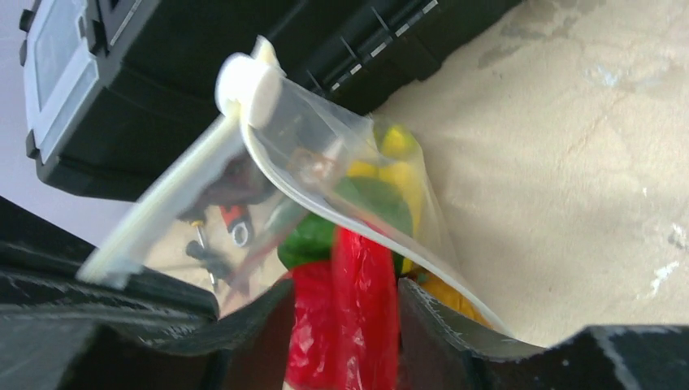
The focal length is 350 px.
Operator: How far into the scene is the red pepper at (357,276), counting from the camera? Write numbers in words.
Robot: Seventeen centimetres.
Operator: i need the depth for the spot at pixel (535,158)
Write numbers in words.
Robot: Twenty-six centimetres.
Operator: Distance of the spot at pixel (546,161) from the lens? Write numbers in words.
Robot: Twenty-five centimetres.
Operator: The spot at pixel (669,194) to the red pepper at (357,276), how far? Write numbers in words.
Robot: Twenty centimetres.
